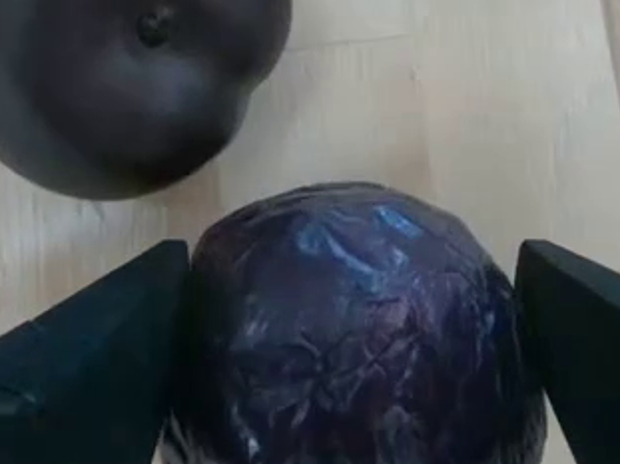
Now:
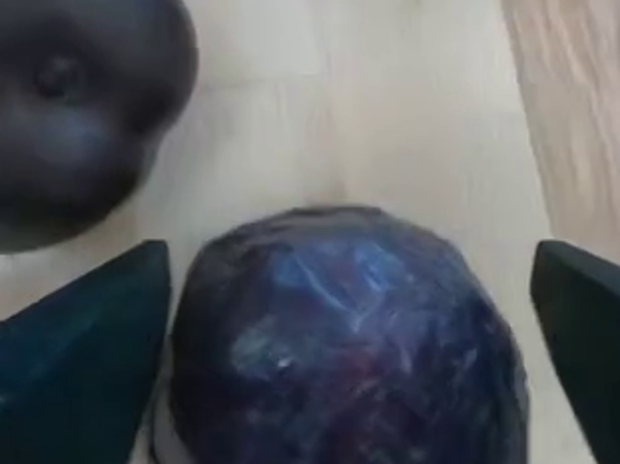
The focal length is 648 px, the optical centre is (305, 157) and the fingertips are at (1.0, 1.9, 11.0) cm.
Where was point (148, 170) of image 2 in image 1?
[239, 122]
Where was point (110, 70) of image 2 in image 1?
[210, 19]
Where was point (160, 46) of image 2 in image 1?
out of view
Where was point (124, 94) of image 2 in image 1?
[222, 44]
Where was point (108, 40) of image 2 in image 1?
out of view
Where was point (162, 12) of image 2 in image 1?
out of view
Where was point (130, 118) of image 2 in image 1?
[227, 68]
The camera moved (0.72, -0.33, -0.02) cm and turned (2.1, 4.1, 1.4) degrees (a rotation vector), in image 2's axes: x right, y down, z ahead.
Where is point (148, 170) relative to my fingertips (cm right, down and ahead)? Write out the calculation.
Match in image 1: (239, 122)
Lens distortion: small
With the camera's turn undone = (239, 122) rotated by (-2.1, -4.1, -1.4) degrees = (191, 148)
Shift in x = 191 - 148 = 43 px
Pixels from centre = 191 - 305 = -114 px
Depth = (focal length * move right - pixels from centre * move ahead) / shift = (648 * 0.72 - (-114) * (-0.02)) / 43 = (466.56 - 2.28) / 43 = 464.28 / 43 = 10.8 cm
Right of the camera = (x - centre x) * depth / focal length = (148 - 305) * 10.8 / 648 = -2.6 cm
Down from the camera = (y - centre y) * depth / focal length = (170 - 157) * 10.8 / 648 = 0.2 cm
Offset = (right, down, depth) - fingertips = (-2.6, 0.2, 10.8) - (1.0, 1.9, 11.0) = (-3.6, -1.7, -0.2) cm
Between the fingers? maybe
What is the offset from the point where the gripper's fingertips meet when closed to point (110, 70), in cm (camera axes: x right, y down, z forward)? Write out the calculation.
Match in image 1: (210, 19)
Lens distortion: small
With the camera's turn undone = (210, 19) rotated by (-2.1, -4.1, -1.4) degrees = (160, 45)
Shift in x = 160 - 110 = 50 px
Pixels from centre = 160 - 305 = -145 px
Depth = (focal length * move right - pixels from centre * move ahead) / shift = (648 * 0.72 - (-145) * (-0.02)) / 50 = (466.56 - 2.9) / 50 = 463.66 / 50 = 9.3 cm
Right of the camera = (x - centre x) * depth / focal length = (110 - 305) * 9.3 / 648 = -2.8 cm
Down from the camera = (y - centre y) * depth / focal length = (70 - 157) * 9.3 / 648 = -1.2 cm
Offset = (right, down, depth) - fingertips = (-2.8, -1.2, 9.3) - (1.0, 1.9, 11.0) = (-3.8, -3.1, -1.7) cm
Between the fingers? no
